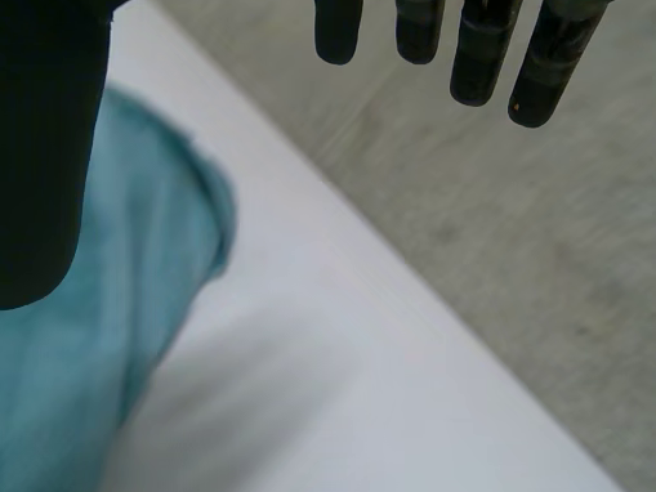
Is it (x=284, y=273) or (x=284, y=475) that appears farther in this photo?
(x=284, y=273)

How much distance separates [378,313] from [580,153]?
299mm

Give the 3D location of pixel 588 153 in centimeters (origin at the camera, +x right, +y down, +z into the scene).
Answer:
(29.9, -10.6, 58.4)

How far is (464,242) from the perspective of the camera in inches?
26.49

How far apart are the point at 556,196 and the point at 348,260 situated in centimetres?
26.0

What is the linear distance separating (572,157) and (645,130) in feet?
0.248

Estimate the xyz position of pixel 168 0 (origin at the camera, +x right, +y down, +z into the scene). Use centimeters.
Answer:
(-26.4, -40.5, 82.2)

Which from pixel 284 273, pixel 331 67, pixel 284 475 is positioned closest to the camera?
pixel 284 475

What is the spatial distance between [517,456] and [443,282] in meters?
0.238

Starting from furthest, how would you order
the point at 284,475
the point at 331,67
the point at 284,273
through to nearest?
the point at 331,67, the point at 284,273, the point at 284,475

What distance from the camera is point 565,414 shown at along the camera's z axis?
65.6cm

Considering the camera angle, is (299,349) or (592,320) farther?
(592,320)

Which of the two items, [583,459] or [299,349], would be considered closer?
[299,349]

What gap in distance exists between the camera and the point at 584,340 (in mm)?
628

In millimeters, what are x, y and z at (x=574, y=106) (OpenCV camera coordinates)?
(282, -160, 582)

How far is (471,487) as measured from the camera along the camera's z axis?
451mm

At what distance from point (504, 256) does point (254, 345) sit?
0.382m

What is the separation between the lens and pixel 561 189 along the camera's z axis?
1.988 ft

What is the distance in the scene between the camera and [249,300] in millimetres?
441

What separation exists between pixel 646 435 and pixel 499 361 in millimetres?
184

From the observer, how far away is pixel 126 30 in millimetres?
690

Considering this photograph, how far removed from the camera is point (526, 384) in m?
0.671

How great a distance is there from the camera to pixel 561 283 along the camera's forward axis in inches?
24.68
